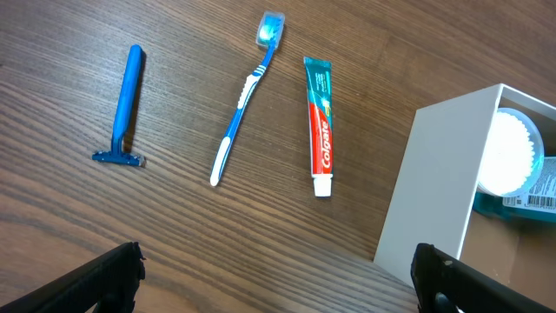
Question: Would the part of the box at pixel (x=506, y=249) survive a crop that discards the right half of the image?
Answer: No.

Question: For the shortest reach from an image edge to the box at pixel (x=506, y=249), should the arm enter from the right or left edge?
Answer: Right.

